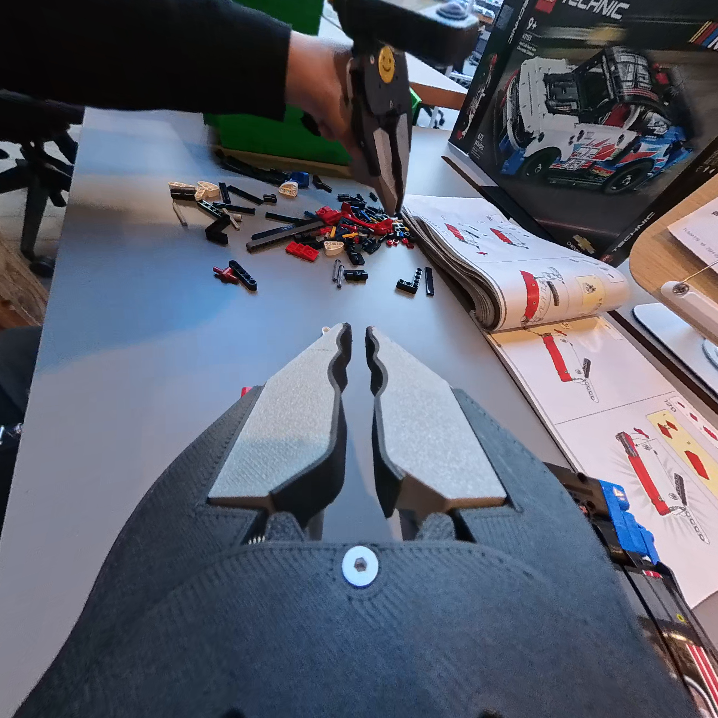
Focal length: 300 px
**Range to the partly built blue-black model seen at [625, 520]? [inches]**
Roughly 6.9 inches.

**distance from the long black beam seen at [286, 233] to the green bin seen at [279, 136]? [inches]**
Approximately 8.2 inches.

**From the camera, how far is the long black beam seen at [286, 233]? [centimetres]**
Approximately 33.6 centimetres.

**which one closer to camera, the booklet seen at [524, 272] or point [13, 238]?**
The booklet seen at [524, 272] is the nearer one.

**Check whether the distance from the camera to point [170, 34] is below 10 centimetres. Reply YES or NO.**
NO.

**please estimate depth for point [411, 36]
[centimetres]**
Close to 24.2 centimetres.

